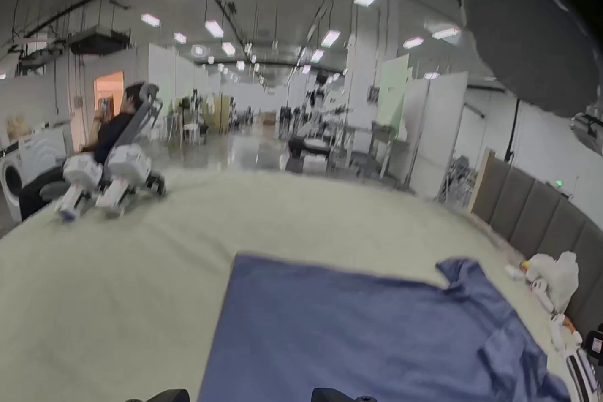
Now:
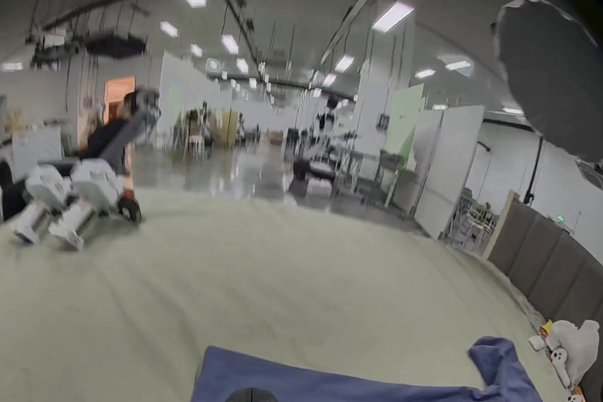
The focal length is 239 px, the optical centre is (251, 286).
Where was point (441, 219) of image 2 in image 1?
[434, 185]
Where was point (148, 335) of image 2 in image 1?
[195, 253]
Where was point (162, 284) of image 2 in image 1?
[197, 228]
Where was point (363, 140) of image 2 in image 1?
[355, 114]
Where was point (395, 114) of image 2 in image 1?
[384, 86]
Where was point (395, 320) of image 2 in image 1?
[362, 242]
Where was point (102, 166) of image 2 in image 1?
[135, 149]
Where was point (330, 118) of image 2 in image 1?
[320, 94]
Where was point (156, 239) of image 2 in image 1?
[184, 204]
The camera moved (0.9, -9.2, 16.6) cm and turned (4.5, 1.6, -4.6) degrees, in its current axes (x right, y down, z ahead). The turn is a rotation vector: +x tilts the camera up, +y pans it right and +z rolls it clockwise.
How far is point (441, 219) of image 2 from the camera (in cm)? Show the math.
In image 1: (434, 185)
Lens distortion: too large to triangulate
Depth by eye: about 213.4 cm
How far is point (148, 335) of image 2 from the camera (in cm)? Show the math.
In image 1: (195, 253)
Lens distortion: too large to triangulate
Depth by eye: about 25.2 cm
